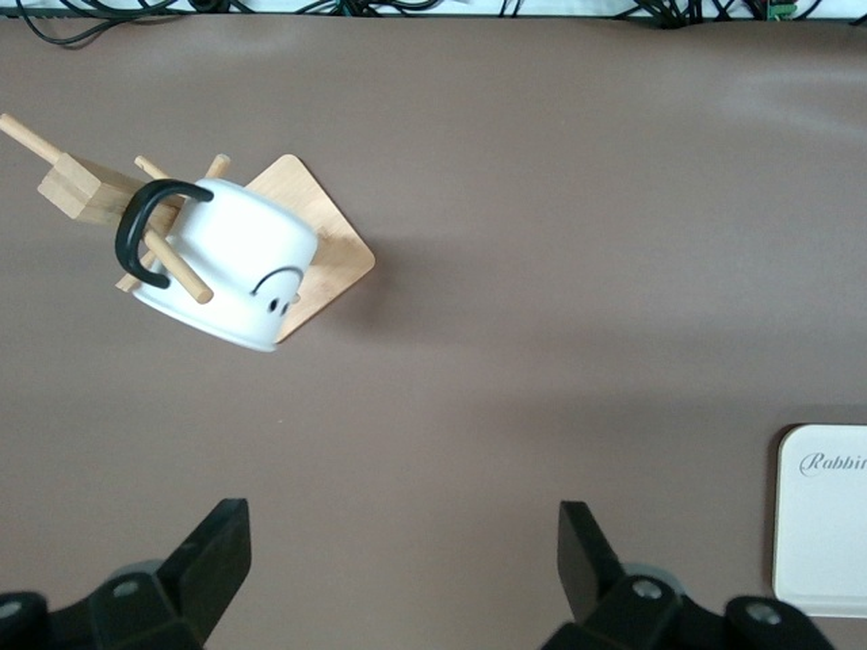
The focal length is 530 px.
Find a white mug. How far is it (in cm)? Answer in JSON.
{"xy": [245, 244], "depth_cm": 31.7}
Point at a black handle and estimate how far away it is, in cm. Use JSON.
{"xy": [145, 199], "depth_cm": 28.6}
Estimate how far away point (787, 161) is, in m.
0.580
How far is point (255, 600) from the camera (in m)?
0.628
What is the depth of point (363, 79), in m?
0.593
